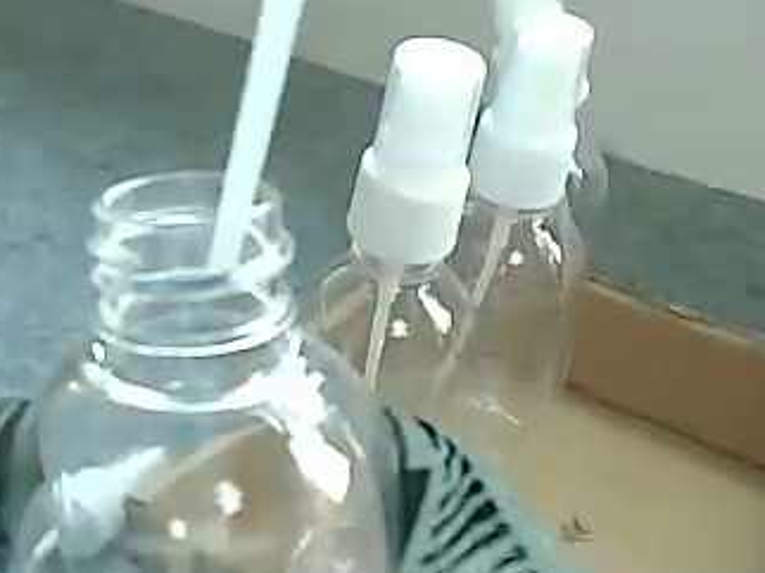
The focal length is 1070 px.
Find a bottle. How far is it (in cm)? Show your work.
Position in the image: (200, 529)
Opposite edges: (15, 485), (397, 485)
Size in the image = 397 - 15 = 382 px
Real size ≈ 3.8 cm
Distance from the camera = focal length * real size / size in the image = 1070 * 3.8 / 382 = 10.6 cm
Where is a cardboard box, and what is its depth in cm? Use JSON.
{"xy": [732, 486], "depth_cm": 30.8}
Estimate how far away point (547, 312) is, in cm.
27.5
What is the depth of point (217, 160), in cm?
47.1
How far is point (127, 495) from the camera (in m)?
0.099
